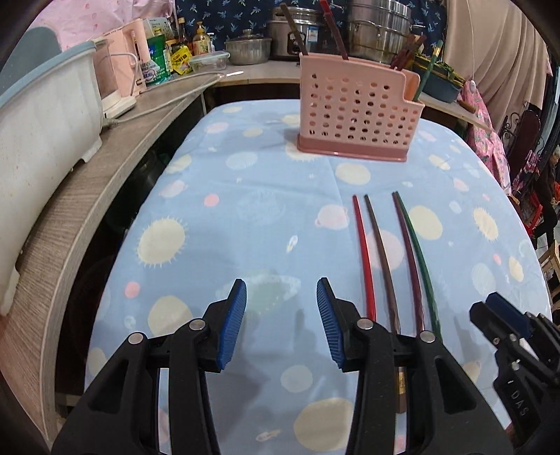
Estimate how far from the lens the point at x=284, y=74 is.
Answer:
538 millimeters
How far away from the viewer does the point at x=361, y=396 sit?
Answer:
45 millimeters
Answer this for the image: the point at x=300, y=308 closer to the camera than the point at x=214, y=159?
Answer:
Yep
Find the distance between the point at x=145, y=145 and the point at x=161, y=344.
Answer:
282 millimeters
